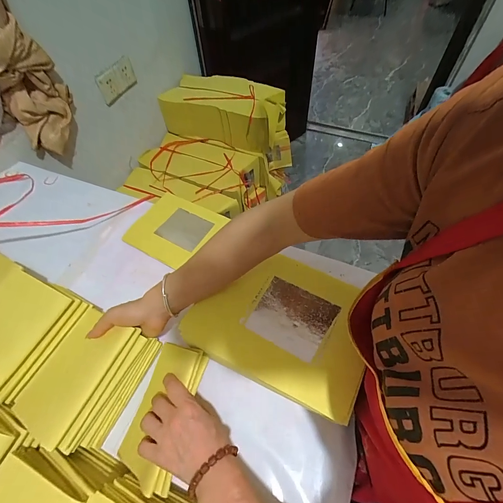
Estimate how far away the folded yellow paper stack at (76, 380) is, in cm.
41.8
